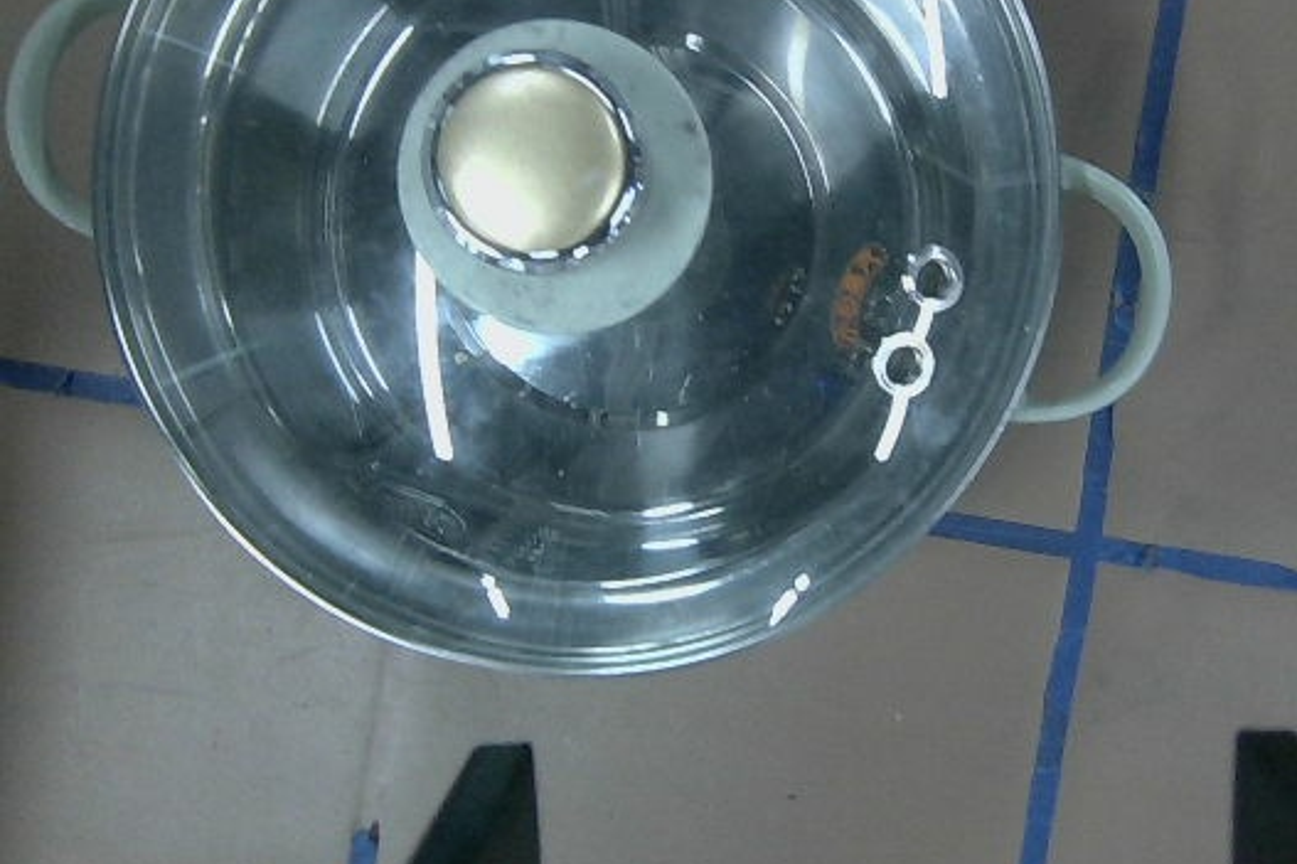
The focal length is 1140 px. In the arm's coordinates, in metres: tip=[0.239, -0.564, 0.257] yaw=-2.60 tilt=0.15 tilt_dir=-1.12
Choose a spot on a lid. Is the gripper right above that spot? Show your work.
Lid: at (577, 222)
Where the gripper would land: (836, 605)
Offset right in the image: about -0.054 m
Offset up in the image: about 0.089 m
Image right, in the arm's axes = (cos(yaw), sin(yaw)) = (cos(-2.60), sin(-2.60)) = (-0.857, -0.516)
Image up, in the arm's axes = (-sin(yaw), cos(yaw)) = (0.516, -0.857)
Move = offset right * image right + offset up * image up = -0.054 * (-0.857, -0.516) + 0.089 * (0.516, -0.857) = (0.092, -0.048) m
Target = tip + move = (0.239, -0.564) + (0.092, -0.048) = (0.331, -0.612) m
Length of the move = sqrt(0.092^2 + (-0.048)^2) = 0.104 m
Lined up (within 0.02 m)? 0.104 >= 0.02, so no
